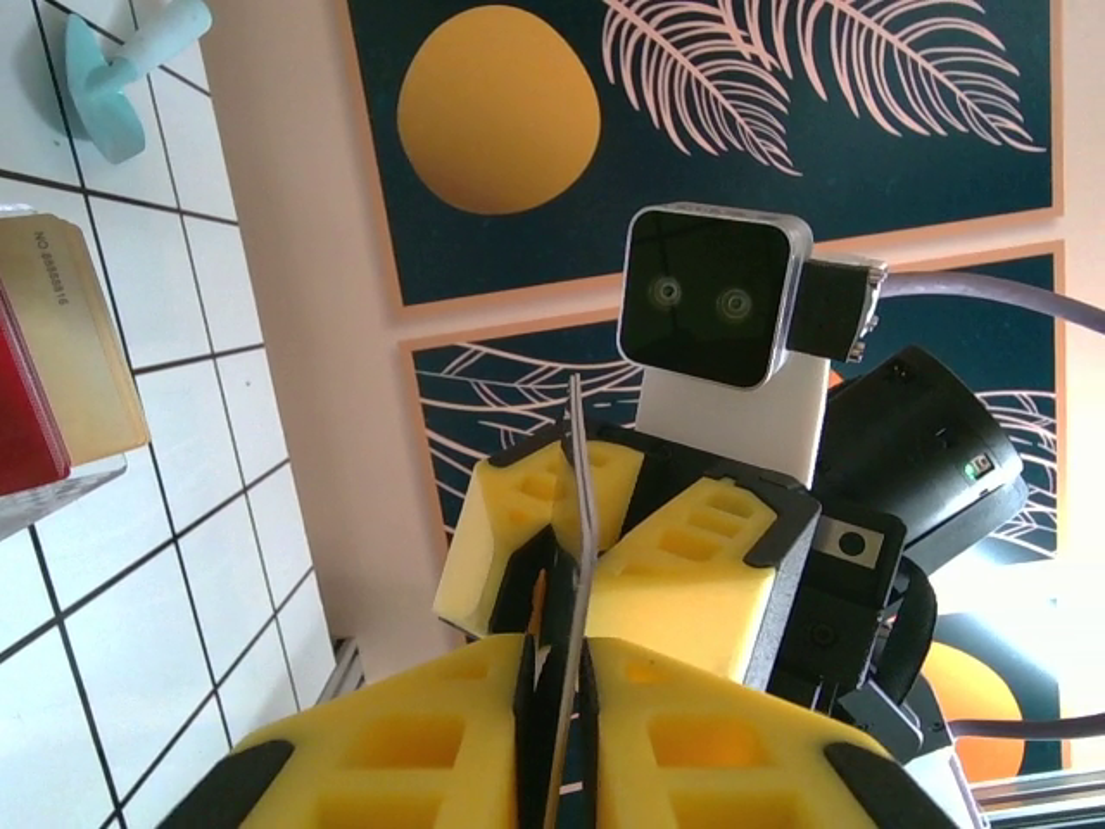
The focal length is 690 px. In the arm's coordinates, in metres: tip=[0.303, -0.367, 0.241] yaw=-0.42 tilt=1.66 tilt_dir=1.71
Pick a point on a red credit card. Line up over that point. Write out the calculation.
Red credit card: at (31, 449)
Where the gripper would land: left of the picture
Gap right in the picture: about -0.067 m, ignoring height (the point only appears right of the landing spot because of the viewpoint)
Gap up in the picture: about 0.125 m
Picture right, in the arm's axes = (cos(yaw), sin(yaw)) = (cos(-0.42), sin(-0.42)) = (0.913, -0.408)
Picture up, in the arm's axes = (-sin(yaw), cos(yaw)) = (0.408, 0.913)
Move = gap right * picture right + gap up * picture up = -0.067 * (0.913, -0.408) + 0.125 * (0.408, 0.913) = (-0.010, 0.141) m
Goal = tip + move = (0.303, -0.367) + (-0.010, 0.141) = (0.293, -0.226) m
Distance to move = sqrt((-0.010)^2 + 0.141^2) = 0.141 m
Lined up before moving (within 0.02 m)? 0.141 >= 0.02, so no
